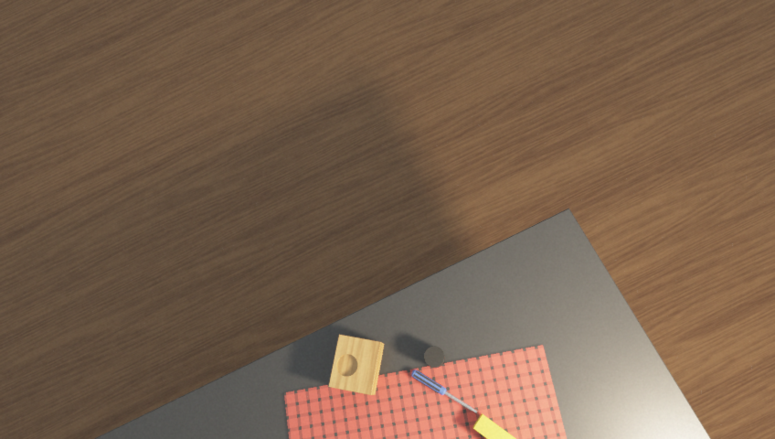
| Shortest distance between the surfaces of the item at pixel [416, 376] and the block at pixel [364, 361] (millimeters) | 61 mm |
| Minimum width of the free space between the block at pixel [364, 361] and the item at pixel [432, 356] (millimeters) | 80 mm |
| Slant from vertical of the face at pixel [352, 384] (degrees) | 90° |
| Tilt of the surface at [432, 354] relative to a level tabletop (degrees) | 0° |
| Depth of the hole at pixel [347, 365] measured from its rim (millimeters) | 9 mm |
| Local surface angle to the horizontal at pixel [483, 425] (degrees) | 0° |
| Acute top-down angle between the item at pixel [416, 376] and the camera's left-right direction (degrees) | 31° |
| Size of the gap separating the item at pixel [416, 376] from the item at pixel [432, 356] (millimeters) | 17 mm |
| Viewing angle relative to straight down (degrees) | 18° |
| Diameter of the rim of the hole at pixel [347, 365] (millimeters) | 39 mm |
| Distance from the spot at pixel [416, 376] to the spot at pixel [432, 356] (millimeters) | 54 mm |
